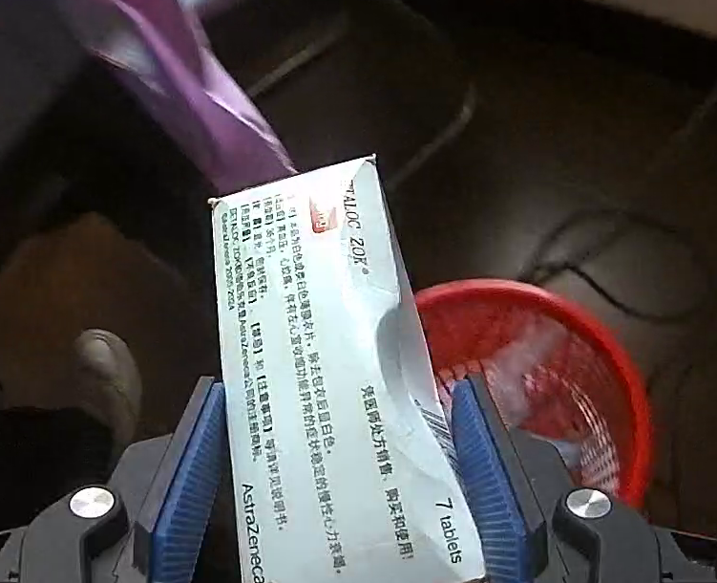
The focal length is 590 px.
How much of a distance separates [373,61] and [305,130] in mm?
204

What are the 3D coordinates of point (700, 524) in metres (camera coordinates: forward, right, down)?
(0.625, 0.437, 0.306)

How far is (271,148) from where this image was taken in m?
0.350

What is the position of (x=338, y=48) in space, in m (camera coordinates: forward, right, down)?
(1.179, -0.041, -0.514)

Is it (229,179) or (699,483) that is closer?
(229,179)

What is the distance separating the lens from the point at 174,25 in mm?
270

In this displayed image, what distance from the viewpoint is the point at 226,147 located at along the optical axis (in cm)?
34.9

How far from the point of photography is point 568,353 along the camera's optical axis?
14.89 inches

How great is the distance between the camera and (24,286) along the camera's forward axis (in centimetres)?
118.6

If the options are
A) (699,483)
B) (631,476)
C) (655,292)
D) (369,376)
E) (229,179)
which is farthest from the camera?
(655,292)

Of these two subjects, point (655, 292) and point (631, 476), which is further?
point (655, 292)

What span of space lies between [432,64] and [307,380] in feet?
3.518

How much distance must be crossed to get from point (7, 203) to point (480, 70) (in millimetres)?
931

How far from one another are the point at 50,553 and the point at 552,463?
7.4 centimetres

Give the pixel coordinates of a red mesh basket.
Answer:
[571,367]

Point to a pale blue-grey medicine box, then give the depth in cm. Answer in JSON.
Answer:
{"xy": [332, 396], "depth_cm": 10.9}

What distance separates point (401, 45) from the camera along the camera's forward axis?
1.119 meters

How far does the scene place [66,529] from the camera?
6.8 centimetres

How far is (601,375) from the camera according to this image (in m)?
0.353
